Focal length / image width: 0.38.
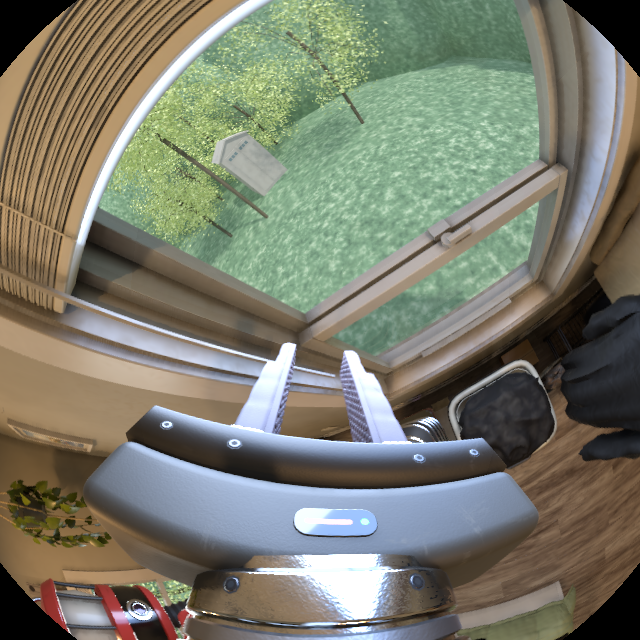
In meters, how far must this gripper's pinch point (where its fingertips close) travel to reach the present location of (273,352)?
0.28

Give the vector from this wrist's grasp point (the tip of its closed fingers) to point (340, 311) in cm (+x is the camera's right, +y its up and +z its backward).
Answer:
(4.2, 5.1, -27.5)

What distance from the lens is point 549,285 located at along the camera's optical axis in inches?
24.14

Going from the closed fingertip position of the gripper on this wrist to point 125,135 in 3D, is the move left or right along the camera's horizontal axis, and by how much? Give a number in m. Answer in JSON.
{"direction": "left", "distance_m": 0.127}

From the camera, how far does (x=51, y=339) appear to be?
149mm

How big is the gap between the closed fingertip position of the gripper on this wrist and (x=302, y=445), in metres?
0.14

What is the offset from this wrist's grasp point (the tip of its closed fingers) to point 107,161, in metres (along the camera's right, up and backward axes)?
(-0.138, 0.138, 0.116)

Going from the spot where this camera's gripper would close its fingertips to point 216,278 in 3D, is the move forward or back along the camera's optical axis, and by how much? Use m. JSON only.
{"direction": "forward", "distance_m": 0.139}

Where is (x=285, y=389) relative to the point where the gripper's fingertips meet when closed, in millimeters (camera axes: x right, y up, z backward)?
(-18, -4, 77)

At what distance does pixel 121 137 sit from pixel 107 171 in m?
0.04

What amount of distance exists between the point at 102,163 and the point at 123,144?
26mm

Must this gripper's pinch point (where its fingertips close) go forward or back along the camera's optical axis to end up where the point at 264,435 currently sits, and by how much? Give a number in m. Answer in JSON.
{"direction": "back", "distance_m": 0.135}

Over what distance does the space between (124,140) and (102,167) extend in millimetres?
25

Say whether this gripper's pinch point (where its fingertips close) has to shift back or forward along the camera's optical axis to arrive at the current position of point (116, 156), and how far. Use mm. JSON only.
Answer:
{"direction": "back", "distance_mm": 104}

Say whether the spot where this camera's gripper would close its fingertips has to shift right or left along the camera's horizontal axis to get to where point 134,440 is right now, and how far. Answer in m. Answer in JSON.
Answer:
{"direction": "left", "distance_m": 0.055}

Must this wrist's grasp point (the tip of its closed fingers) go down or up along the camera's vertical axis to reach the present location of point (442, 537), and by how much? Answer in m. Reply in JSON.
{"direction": "down", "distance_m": 0.016}

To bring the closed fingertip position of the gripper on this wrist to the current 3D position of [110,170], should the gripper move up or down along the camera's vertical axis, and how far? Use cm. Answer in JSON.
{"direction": "up", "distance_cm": 14.9}

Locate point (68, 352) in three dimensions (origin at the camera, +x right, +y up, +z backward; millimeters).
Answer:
(-301, -39, -175)

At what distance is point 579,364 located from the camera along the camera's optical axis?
0.46 m

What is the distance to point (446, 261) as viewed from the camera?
0.41m
